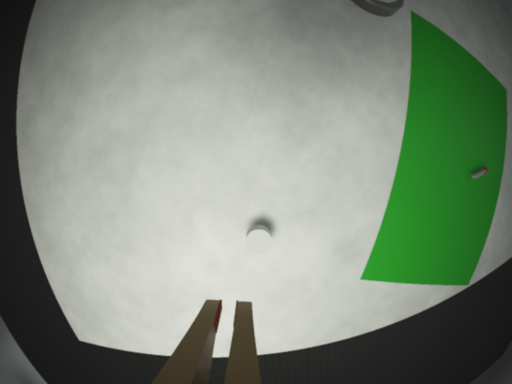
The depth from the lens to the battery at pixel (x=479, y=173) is 8.7 inches.
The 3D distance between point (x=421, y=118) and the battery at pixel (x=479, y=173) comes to 5.7 inches.
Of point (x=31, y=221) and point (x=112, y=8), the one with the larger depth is point (x=31, y=221).
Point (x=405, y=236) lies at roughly 9.6 inches from the camera.
